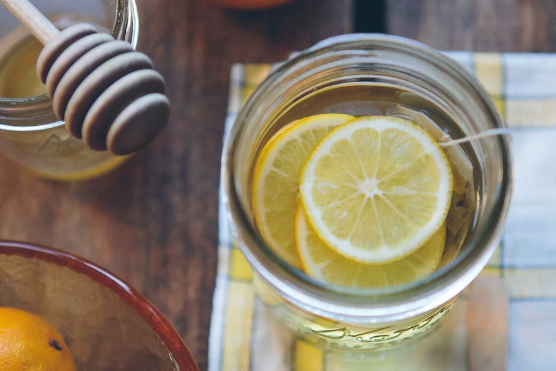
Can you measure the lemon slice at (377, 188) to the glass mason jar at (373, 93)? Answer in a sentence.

distance from the lemon slice at (377, 188) to the glass mason jar at (373, 93) is roughly 3.9 cm

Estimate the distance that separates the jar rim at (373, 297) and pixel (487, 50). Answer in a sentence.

The 3D distance between the jar rim at (373, 297) and pixel (487, 50) comes to 15.8 cm.

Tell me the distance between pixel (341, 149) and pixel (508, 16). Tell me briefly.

Going straight from pixel (341, 149) to pixel (508, 16) covers 13.1 cm.

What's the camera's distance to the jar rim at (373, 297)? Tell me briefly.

The depth of the jar rim at (373, 297) is 25.3 cm.

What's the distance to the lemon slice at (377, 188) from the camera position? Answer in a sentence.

Measured from the camera, the lemon slice at (377, 188) is 28.4 cm away.

